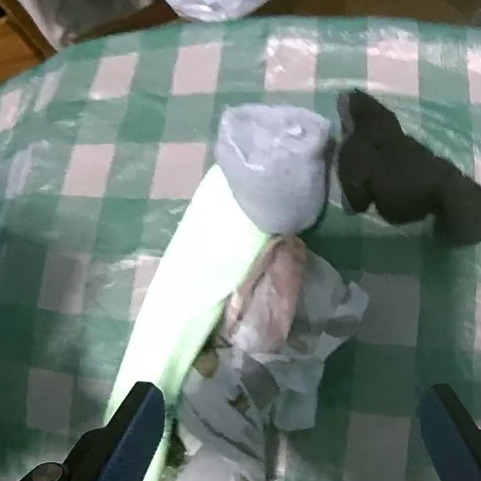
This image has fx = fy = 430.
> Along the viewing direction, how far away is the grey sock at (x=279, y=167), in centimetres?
approximately 17.8 cm
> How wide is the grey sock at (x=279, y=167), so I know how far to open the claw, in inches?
approximately 2.1 in
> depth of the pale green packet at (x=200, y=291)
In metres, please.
approximately 0.198 m
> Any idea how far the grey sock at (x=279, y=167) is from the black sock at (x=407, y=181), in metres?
approximately 0.057 m
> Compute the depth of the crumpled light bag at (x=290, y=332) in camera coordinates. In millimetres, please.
approximately 181 mm
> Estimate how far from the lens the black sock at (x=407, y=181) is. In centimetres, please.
approximately 18.2 cm
